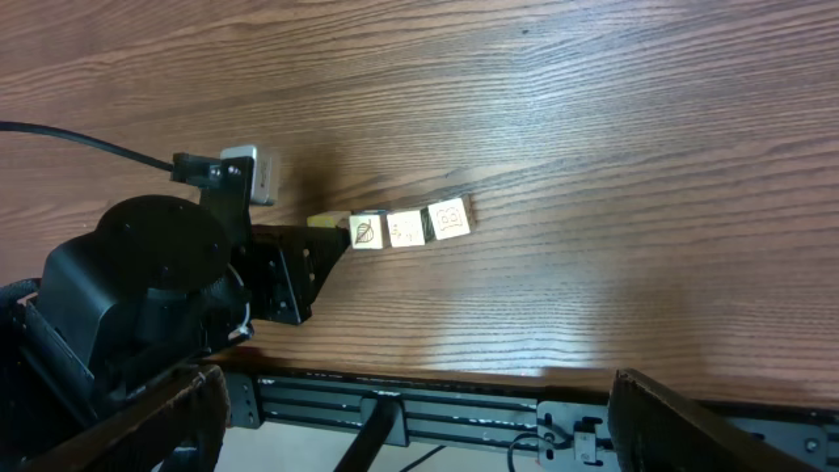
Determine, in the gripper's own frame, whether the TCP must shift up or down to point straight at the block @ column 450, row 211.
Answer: Move the gripper down.
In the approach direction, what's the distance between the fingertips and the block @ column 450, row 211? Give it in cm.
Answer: It's 25.5 centimetres.
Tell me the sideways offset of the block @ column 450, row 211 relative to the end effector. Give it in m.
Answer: Best guess: 0.027 metres to the right.
